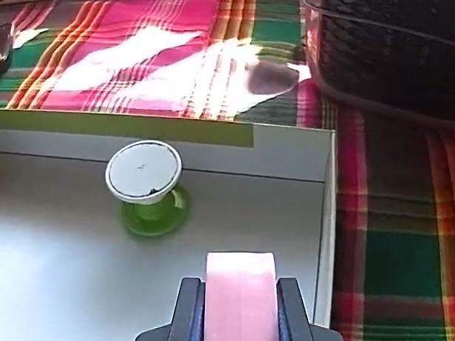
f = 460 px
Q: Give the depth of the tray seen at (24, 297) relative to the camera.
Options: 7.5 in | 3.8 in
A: 7.5 in
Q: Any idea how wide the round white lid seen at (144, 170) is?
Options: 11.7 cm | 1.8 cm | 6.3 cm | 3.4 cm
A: 3.4 cm
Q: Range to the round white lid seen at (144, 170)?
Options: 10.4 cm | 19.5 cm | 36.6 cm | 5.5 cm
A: 19.5 cm
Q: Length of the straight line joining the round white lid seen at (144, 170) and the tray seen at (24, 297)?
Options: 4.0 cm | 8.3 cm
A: 8.3 cm
